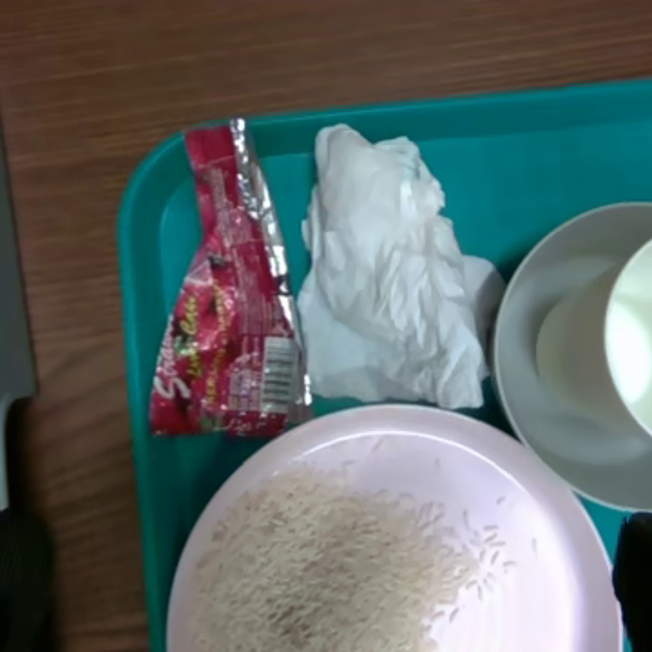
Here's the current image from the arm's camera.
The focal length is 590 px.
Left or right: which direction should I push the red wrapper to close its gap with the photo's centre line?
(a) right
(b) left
a
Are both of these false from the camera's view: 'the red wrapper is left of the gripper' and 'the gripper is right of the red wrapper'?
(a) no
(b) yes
a
